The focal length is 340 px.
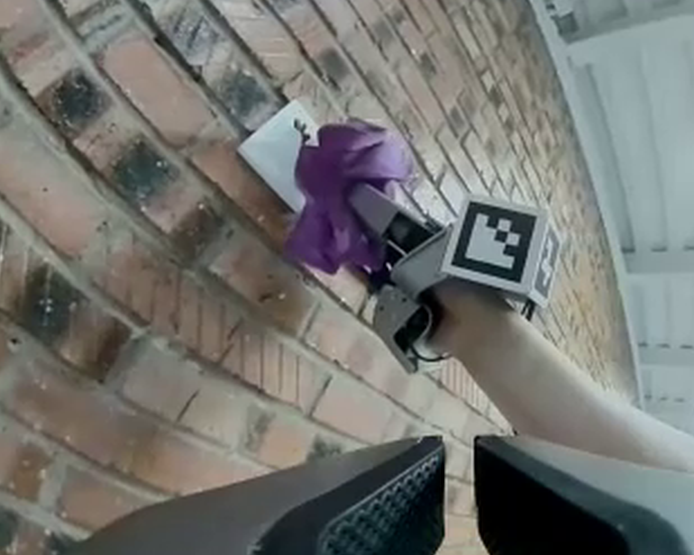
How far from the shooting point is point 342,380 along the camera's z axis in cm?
40.0

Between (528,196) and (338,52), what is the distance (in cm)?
57.6

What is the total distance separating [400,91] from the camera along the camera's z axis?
0.455 meters

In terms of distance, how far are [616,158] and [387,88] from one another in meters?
1.640

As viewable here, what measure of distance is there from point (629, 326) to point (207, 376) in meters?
2.405

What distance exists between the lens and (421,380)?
18.93 inches

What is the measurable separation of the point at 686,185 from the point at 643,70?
707 mm

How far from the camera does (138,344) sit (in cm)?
27.8

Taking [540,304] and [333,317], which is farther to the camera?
[333,317]

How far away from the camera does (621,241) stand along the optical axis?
1711 millimetres

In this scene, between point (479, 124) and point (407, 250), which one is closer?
point (407, 250)

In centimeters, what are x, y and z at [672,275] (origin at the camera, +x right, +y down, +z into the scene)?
(199.1, 1.9, 148.0)

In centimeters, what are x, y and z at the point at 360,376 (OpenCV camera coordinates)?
(1.4, 12.1, 41.6)

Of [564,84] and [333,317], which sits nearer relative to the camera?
[333,317]

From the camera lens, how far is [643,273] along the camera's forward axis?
1629 mm

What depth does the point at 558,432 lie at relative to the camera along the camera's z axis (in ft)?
0.652

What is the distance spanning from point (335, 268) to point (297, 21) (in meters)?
0.295

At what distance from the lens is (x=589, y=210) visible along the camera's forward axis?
3.557 feet

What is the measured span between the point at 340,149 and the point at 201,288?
0.589ft

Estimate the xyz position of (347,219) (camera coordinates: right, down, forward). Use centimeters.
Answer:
(-0.1, -5.6, 32.5)

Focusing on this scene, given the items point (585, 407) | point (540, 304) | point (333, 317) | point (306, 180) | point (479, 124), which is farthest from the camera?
point (479, 124)

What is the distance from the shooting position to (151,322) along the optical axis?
286mm

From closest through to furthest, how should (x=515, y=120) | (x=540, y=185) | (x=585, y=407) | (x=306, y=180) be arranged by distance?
(x=585, y=407) < (x=306, y=180) < (x=515, y=120) < (x=540, y=185)
